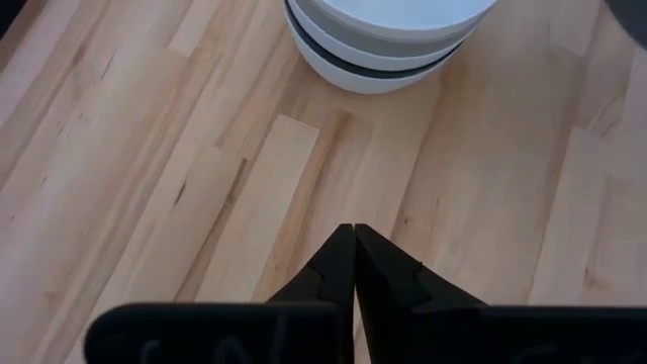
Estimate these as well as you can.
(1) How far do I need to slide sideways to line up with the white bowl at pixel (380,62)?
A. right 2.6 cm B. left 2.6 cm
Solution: A. right 2.6 cm
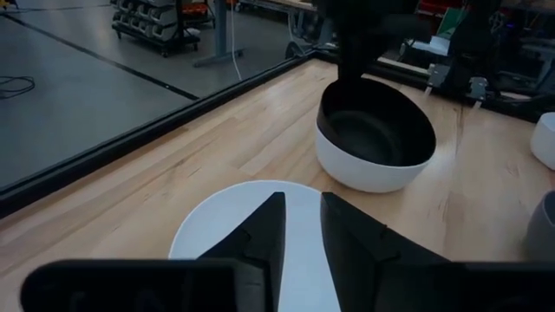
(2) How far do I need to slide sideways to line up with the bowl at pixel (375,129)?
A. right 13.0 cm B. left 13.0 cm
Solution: A. right 13.0 cm
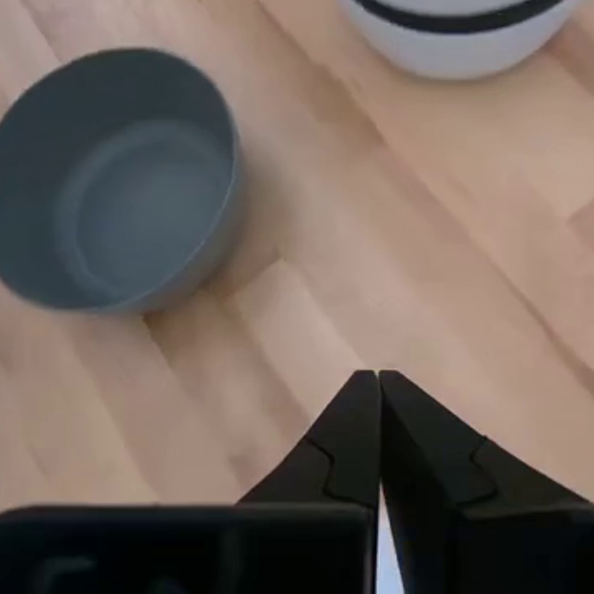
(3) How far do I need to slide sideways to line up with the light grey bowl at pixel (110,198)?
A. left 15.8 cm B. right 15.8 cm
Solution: A. left 15.8 cm
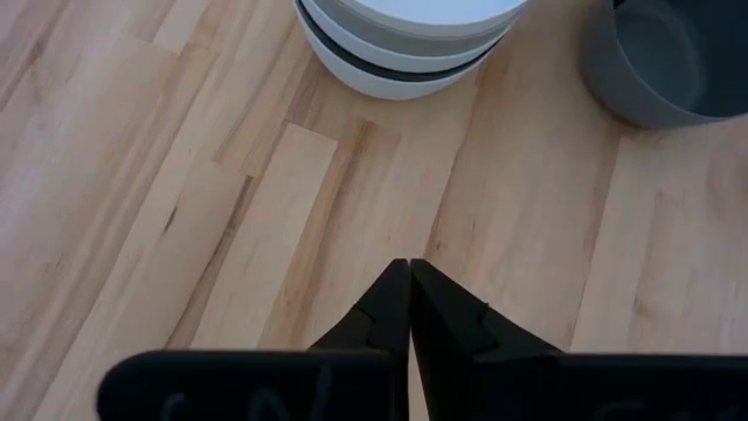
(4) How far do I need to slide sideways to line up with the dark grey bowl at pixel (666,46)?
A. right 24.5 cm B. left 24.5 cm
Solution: A. right 24.5 cm
